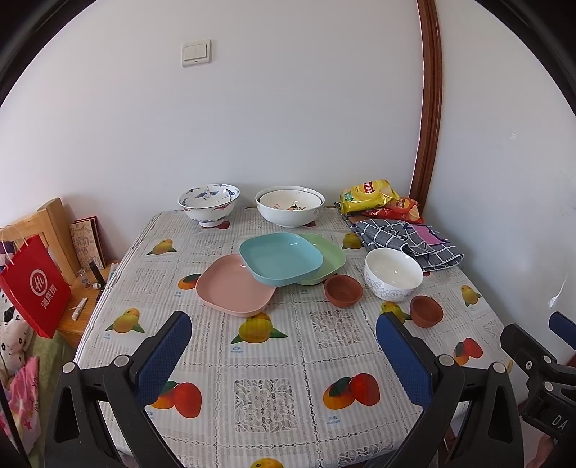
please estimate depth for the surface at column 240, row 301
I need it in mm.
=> 381 mm.
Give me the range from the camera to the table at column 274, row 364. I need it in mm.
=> 288 mm.
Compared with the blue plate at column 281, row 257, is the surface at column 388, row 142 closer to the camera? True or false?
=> False.
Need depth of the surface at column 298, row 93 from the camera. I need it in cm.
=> 55.5 cm.
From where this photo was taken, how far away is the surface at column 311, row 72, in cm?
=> 51.6 cm.
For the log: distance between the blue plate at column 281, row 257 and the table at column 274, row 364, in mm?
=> 212 mm.
